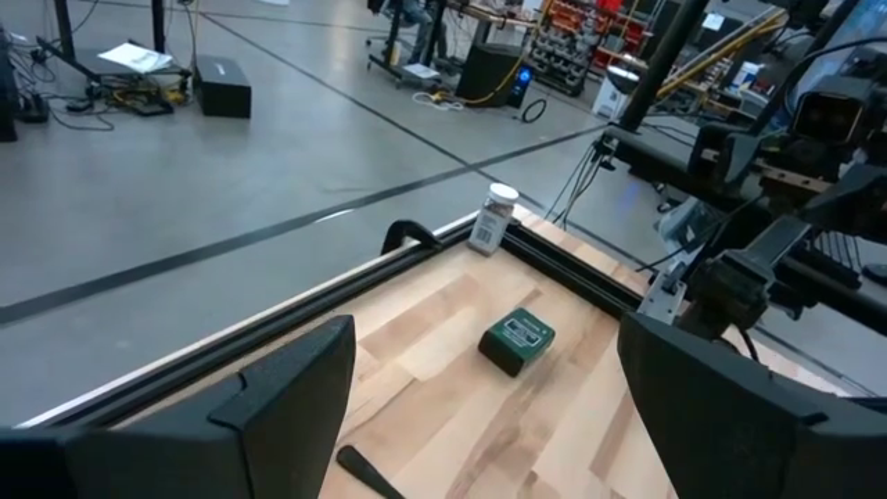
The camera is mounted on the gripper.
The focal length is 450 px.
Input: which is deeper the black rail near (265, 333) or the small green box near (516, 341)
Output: the small green box
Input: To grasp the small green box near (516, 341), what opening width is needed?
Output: 62 millimetres
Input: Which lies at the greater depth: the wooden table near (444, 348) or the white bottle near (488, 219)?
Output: the white bottle
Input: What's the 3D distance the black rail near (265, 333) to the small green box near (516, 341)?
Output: 272 millimetres
